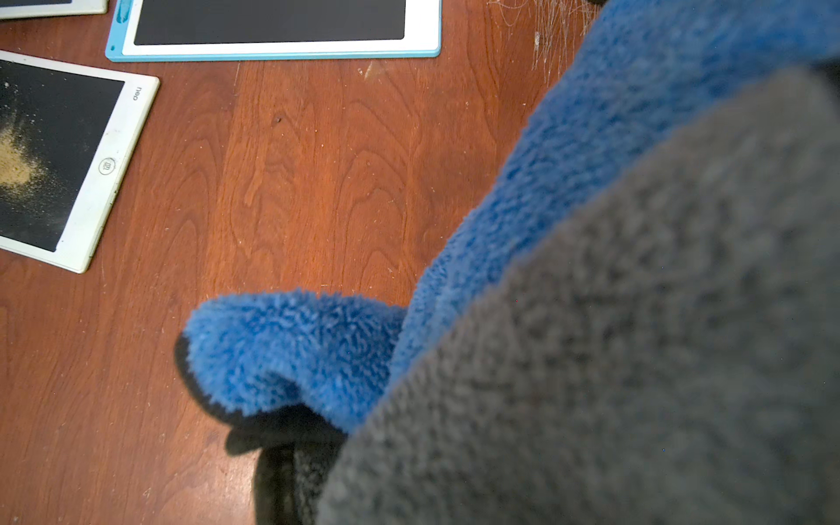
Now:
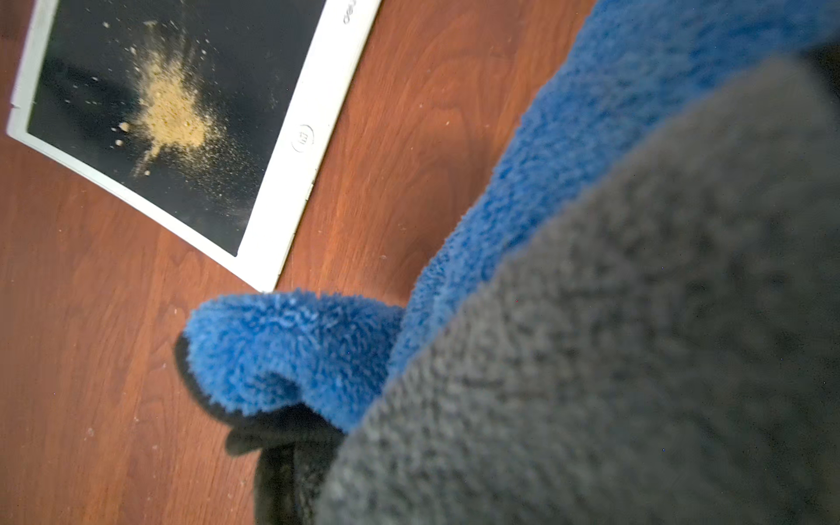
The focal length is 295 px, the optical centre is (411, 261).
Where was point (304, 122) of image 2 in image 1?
[108, 156]
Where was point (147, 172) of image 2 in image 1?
out of view
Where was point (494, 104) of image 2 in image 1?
[225, 133]
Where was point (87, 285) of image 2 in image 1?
out of view
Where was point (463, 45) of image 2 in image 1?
[207, 106]
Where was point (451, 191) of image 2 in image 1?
[205, 182]
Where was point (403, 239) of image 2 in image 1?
[177, 215]
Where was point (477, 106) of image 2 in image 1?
[216, 135]
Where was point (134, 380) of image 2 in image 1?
out of view
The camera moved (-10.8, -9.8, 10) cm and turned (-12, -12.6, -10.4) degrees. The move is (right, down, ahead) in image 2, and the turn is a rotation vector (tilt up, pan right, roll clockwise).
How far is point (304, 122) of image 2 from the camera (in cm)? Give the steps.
Same point in image 1: (108, 156)
Lens distortion: small, but non-square pixels can throw off triangulation
Estimated depth ≈ 14.9 cm
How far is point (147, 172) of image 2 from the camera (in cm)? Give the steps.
Same point in image 1: out of view, so can't triangulate
Estimated depth ≈ 17.4 cm
